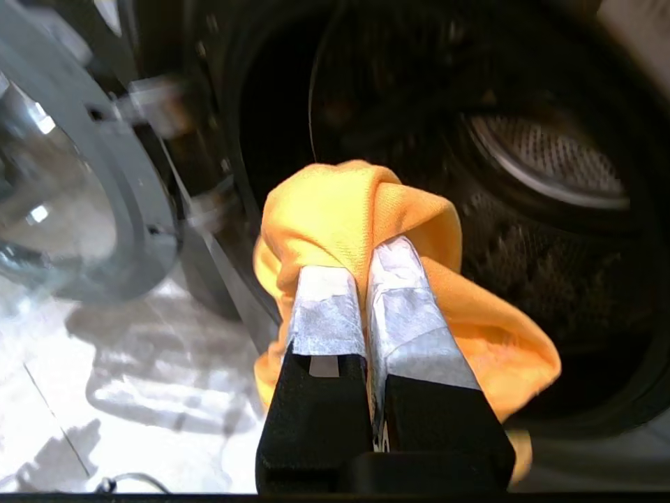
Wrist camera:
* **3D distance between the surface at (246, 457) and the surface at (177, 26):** 73cm
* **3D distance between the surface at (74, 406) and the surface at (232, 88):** 83cm
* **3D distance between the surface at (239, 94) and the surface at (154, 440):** 73cm
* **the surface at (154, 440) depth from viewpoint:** 87cm
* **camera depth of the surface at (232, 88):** 42cm
